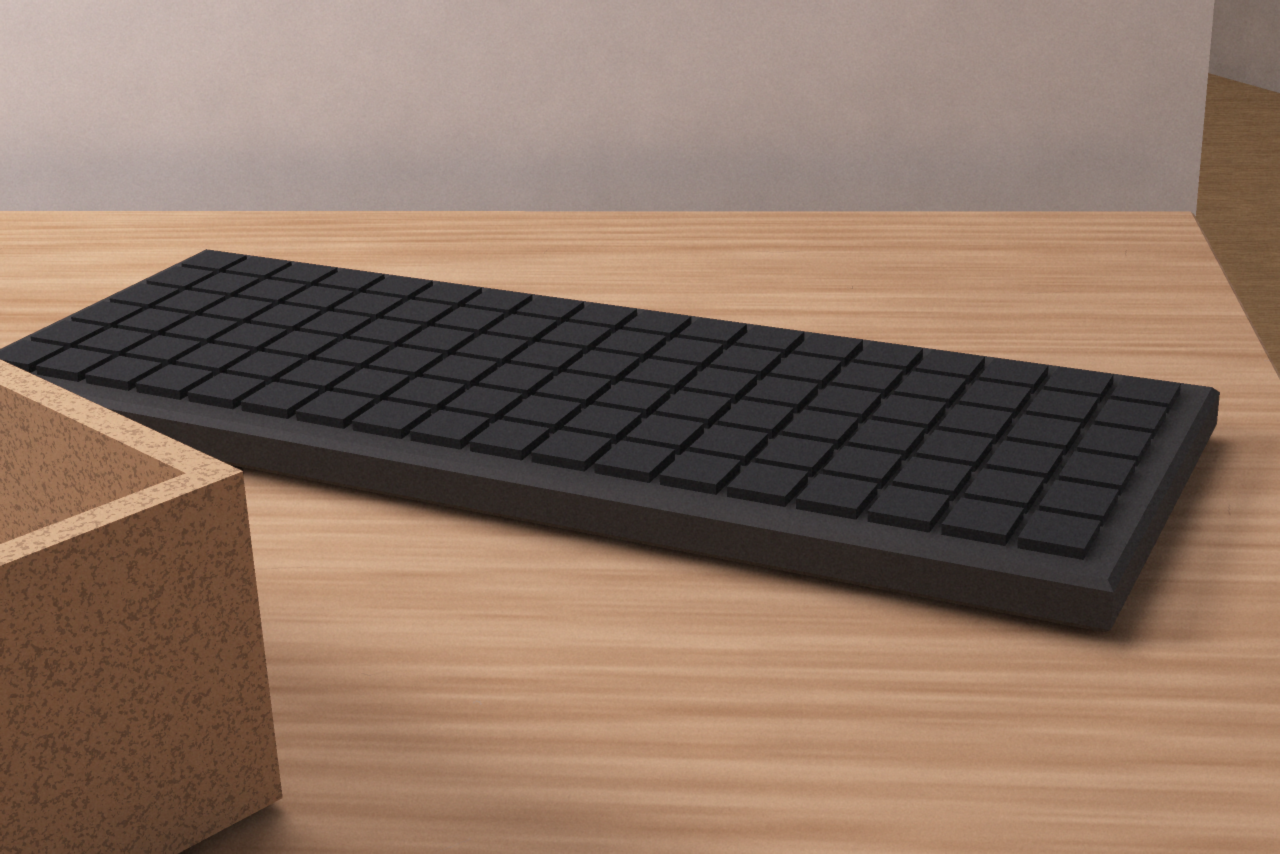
Pixel <734, 348> lies at roughly 23.2 inches from the camera.
The depth of the keyboard seen at <656, 426> is 21.1 inches.
Pixel <96, 658> has a depth from the camera of 14.3 inches.
Of pixel <317, 260> and pixel <437, 443>, the more remote from the camera is pixel <317, 260>.
From the lens, pixel <997, 509> is about 19.0 inches away.
